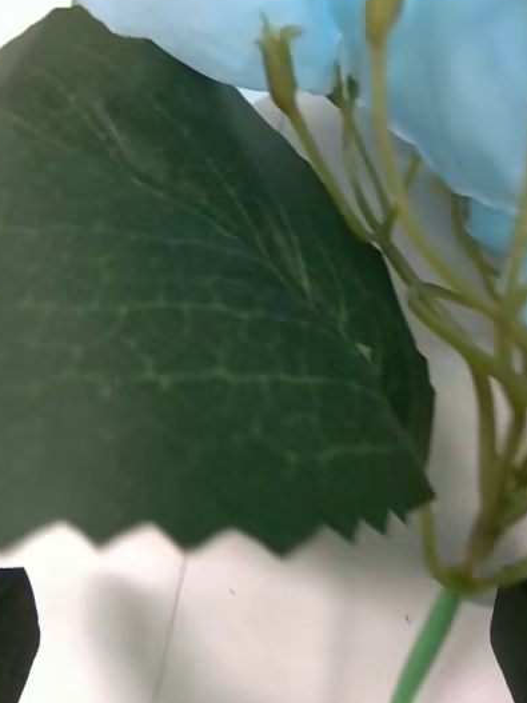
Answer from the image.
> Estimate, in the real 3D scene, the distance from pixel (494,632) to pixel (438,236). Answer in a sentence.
The actual distance between pixel (494,632) and pixel (438,236) is close to 7.8 cm.
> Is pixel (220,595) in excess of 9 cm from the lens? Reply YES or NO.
YES
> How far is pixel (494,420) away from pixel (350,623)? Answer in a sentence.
The distance from pixel (494,420) to pixel (350,623) is 5.5 cm.
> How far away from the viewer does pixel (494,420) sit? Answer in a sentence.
Pixel (494,420) has a depth from the camera of 10.3 cm.
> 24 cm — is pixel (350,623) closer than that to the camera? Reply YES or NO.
YES
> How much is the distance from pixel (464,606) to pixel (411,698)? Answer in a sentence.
The actual distance between pixel (464,606) and pixel (411,698) is close to 2.4 cm.
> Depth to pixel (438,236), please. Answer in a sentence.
Pixel (438,236) sits 9.9 cm from the camera.
